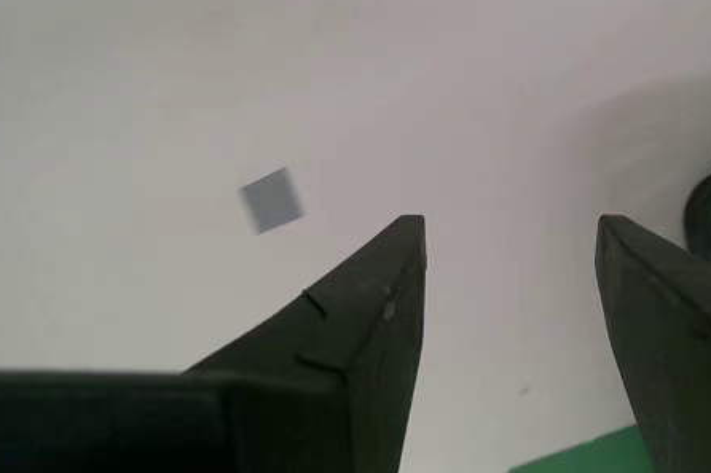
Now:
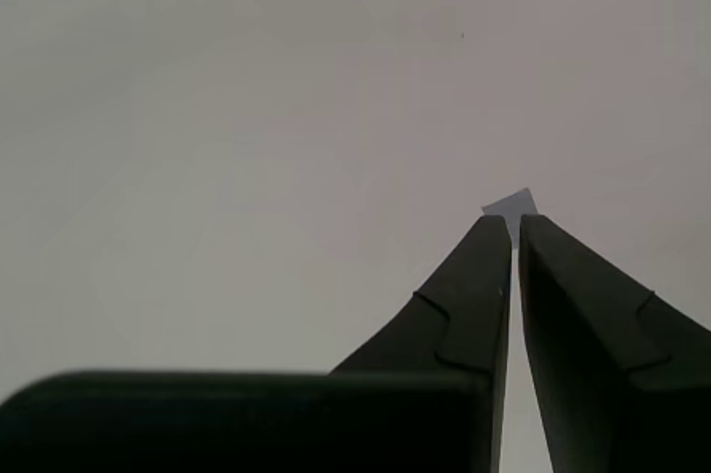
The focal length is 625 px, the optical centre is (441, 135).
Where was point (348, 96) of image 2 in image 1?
[105, 67]
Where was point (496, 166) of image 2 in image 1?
[252, 137]
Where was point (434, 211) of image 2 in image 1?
[190, 184]
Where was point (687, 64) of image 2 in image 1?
[436, 32]
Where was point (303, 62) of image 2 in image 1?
[59, 31]
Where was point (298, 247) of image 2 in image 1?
[53, 227]
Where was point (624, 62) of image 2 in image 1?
[376, 31]
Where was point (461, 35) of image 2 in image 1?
[220, 3]
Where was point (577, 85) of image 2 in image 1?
[332, 54]
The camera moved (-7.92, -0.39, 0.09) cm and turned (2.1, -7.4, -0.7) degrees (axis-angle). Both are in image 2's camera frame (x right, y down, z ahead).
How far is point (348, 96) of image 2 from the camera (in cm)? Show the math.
Match in image 1: (105, 67)
Lens distortion: small
With the camera's turn undone = (105, 67) rotated by (-2.1, 7.4, 0.7) degrees = (204, 90)
Parallax in x = 204 - 348 = -144 px
Pixels from centre = 204 - 441 = -237 px
Depth = (focal length · move right - pixels from centre · move ahead) / parallax = (625 · (-7.92) - (-237) · 0.09) / (-144) = (-4950 - (-21.33)) / (-144) = -4928.67 / (-144) = 34.2 cm
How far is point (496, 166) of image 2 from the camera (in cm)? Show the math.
Match in image 1: (252, 137)
Lens distortion: small
With the camera's turn undone = (252, 137) rotated by (-2.1, 7.4, 0.7) degrees = (337, 158)
Parallax in x = 337 - 496 = -159 px
Pixels from centre = 337 - 441 = -104 px
Depth = (focal length · move right - pixels from centre · move ahead) / parallax = (625 · (-7.92) - (-104) · 0.09) / (-159) = (-4950 - (-9.36)) / (-159) = -4940.64 / (-159) = 31.1 cm
